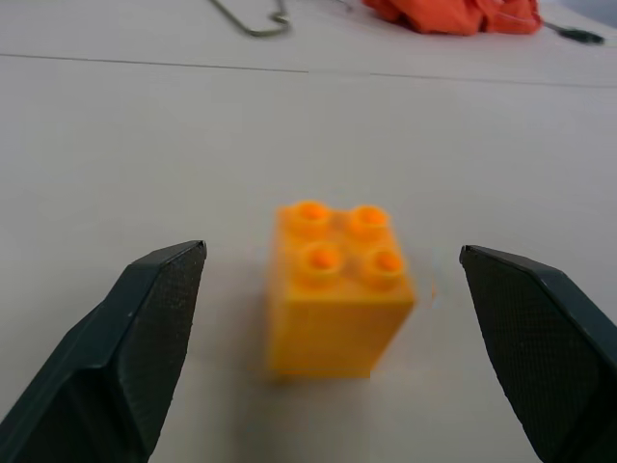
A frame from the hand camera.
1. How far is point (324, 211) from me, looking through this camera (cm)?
11 cm
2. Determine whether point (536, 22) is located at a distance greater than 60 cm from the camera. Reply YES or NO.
NO
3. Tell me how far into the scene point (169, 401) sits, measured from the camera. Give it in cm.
8 cm
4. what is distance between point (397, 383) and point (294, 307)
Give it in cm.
4 cm
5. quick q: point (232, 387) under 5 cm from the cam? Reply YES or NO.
NO
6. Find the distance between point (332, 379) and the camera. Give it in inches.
4 in
